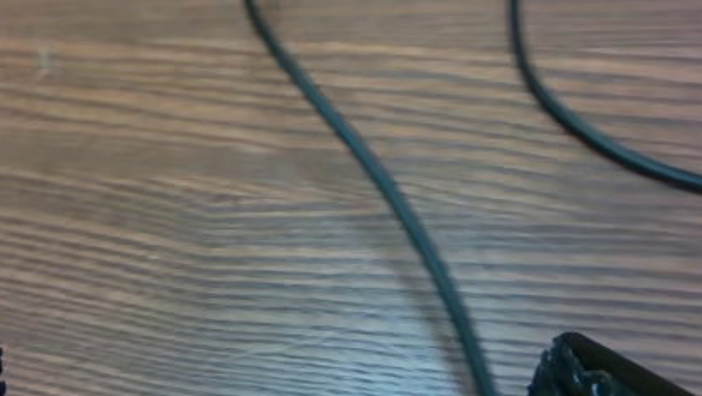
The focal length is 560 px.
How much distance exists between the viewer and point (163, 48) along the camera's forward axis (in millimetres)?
223

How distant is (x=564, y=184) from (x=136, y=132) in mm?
149

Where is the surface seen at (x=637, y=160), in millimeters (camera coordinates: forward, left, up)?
(181, -87, 12)

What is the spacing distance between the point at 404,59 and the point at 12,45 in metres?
0.17

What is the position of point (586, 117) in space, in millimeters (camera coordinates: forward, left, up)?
(195, -78, 27)

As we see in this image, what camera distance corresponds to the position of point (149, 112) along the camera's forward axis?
20.6 centimetres

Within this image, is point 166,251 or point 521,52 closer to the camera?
point 166,251

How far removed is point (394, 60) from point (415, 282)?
8.9 centimetres

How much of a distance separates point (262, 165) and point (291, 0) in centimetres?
8.5

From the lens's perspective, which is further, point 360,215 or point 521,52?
point 521,52

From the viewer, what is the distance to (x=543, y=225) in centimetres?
17.5

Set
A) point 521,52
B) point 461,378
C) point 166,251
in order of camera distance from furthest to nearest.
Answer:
1. point 521,52
2. point 166,251
3. point 461,378

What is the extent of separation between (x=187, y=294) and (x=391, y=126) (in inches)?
3.50

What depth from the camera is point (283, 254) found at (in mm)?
173

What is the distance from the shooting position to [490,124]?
7.68 inches

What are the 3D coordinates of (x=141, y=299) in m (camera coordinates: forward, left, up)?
(0.168, 0.065, -0.031)

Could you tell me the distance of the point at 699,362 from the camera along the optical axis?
15.5 cm

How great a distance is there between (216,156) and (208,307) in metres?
0.06

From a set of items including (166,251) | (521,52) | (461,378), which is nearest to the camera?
(461,378)

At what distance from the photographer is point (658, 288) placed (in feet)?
0.54

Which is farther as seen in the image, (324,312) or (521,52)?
(521,52)

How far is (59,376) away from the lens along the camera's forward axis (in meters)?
0.16

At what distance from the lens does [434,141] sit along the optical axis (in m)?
0.19
